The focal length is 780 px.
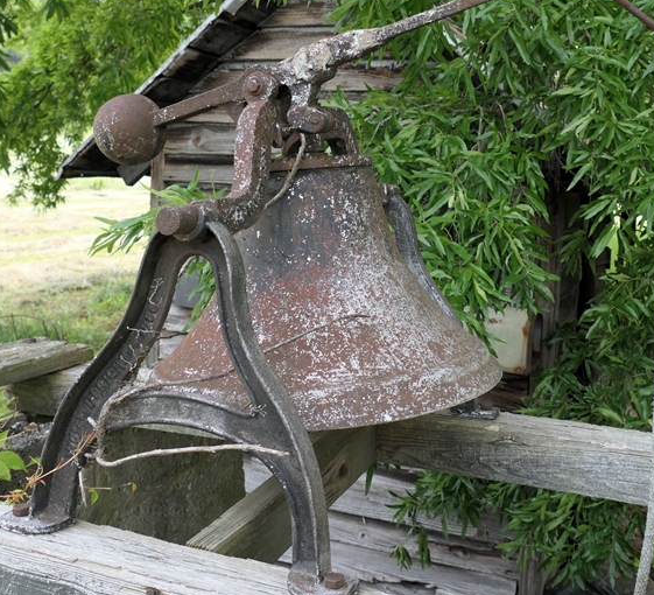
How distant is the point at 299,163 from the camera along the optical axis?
1351 mm

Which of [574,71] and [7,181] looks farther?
[7,181]

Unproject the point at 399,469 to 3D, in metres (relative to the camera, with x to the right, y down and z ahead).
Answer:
(0.39, 0.92, 4.22)

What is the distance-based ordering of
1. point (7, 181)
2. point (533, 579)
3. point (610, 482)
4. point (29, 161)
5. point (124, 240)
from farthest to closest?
point (7, 181) > point (29, 161) > point (533, 579) > point (124, 240) > point (610, 482)

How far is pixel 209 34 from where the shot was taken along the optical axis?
388 centimetres

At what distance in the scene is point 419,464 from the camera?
2.07 meters

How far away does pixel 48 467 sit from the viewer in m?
1.35

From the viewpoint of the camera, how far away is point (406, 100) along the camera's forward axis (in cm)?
260

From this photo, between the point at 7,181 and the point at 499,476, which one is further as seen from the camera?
the point at 7,181

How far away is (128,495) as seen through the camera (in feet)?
9.07

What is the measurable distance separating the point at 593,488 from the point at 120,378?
1151 millimetres

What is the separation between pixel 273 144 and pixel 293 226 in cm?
15

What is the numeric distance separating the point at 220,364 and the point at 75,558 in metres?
0.37

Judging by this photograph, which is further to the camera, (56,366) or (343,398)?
(56,366)

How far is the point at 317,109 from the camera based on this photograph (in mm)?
1346

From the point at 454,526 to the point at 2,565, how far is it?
323cm

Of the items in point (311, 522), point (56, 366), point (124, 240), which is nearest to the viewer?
point (311, 522)

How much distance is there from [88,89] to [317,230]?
5.83m

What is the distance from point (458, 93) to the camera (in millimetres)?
2638

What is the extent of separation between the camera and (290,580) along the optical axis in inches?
43.7

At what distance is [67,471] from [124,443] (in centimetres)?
141

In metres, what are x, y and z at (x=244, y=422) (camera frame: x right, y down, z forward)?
(-0.12, 0.18, 1.15)

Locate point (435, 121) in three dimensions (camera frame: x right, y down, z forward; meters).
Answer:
(0.36, -0.58, 2.56)
